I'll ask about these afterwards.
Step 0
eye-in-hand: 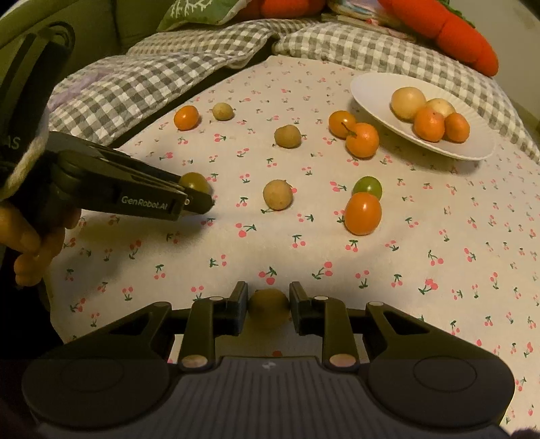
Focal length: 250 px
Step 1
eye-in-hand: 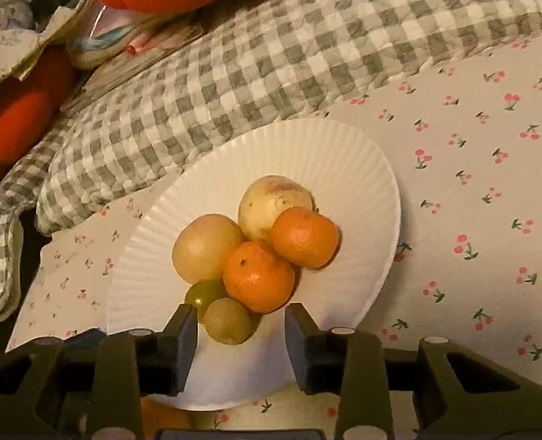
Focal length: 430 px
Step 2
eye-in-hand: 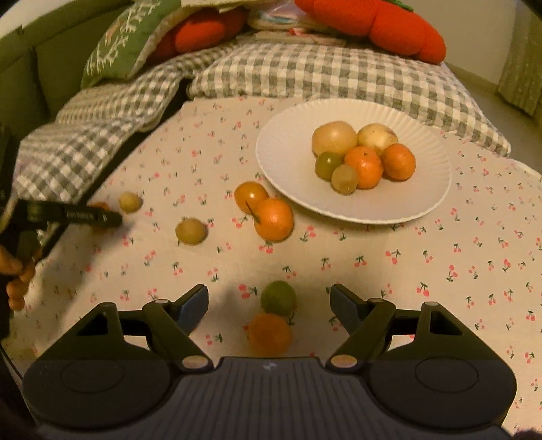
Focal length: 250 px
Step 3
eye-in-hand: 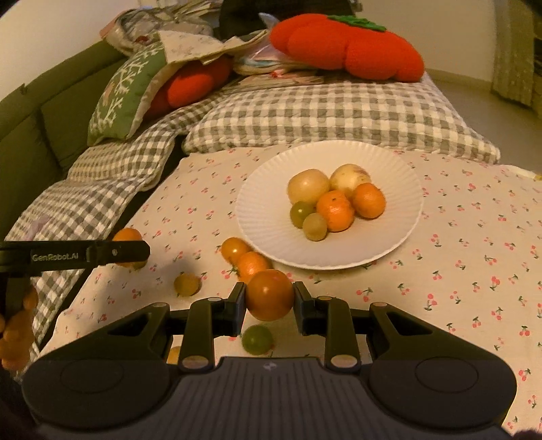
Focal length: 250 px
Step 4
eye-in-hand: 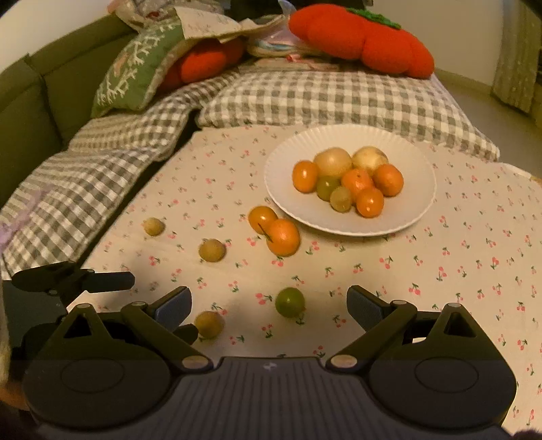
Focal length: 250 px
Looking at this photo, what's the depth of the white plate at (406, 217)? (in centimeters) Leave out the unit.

22.6

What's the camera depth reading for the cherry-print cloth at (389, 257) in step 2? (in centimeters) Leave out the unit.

20.5

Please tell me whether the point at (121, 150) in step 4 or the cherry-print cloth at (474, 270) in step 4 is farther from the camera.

point at (121, 150) in step 4

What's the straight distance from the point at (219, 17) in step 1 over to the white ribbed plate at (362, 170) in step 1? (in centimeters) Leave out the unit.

34.5

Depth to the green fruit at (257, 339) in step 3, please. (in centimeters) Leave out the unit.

19.7

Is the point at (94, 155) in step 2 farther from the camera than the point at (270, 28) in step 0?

No.

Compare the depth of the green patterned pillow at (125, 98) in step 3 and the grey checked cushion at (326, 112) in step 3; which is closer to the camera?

grey checked cushion

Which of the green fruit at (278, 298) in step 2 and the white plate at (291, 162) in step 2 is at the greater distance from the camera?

white plate

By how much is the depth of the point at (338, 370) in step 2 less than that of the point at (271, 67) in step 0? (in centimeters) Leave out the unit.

35.5

